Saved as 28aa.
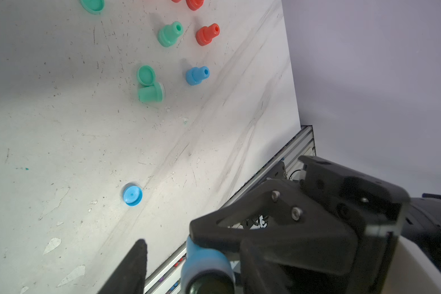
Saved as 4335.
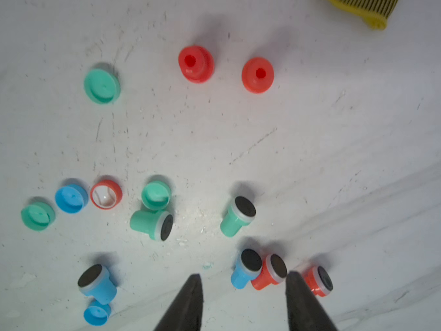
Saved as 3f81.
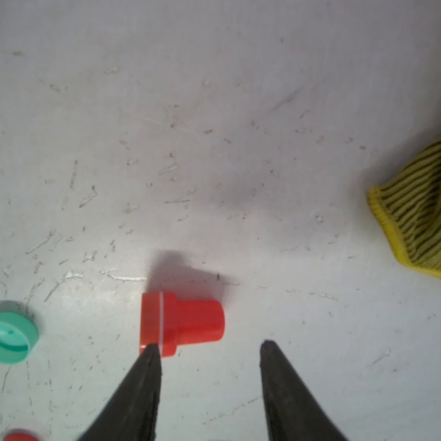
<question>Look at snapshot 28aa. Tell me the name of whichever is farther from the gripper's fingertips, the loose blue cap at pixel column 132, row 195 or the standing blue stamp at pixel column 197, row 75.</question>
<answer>the standing blue stamp</answer>
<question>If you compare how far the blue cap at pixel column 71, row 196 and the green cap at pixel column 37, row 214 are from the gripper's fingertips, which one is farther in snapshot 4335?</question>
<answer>the green cap</answer>
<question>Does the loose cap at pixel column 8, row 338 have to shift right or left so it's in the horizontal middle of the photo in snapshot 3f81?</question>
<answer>right</answer>
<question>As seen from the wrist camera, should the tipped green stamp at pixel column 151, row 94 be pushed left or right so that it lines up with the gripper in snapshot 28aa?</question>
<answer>right</answer>
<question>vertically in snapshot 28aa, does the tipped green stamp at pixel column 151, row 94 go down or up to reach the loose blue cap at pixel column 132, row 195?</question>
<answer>down</answer>
